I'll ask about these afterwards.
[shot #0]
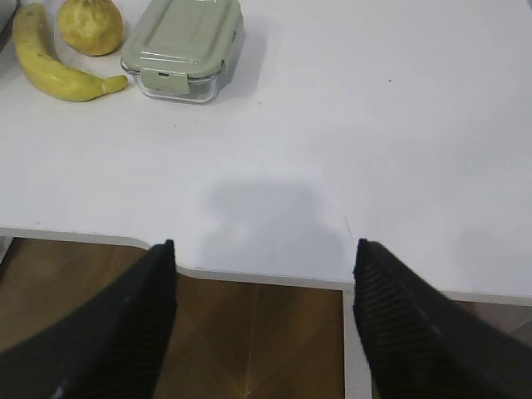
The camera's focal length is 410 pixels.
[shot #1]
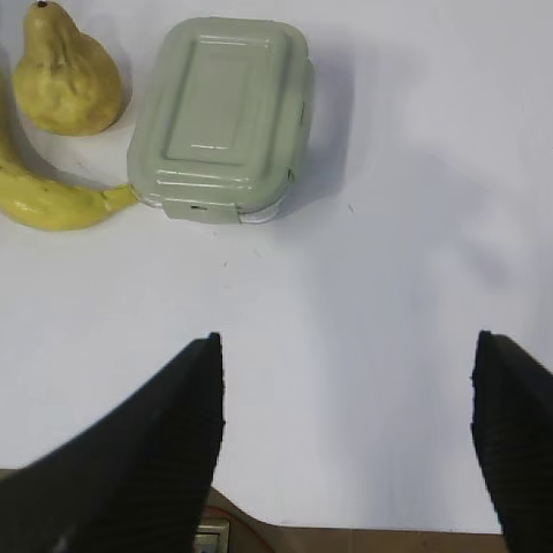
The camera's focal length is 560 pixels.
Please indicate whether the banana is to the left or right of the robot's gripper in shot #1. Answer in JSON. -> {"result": "left"}
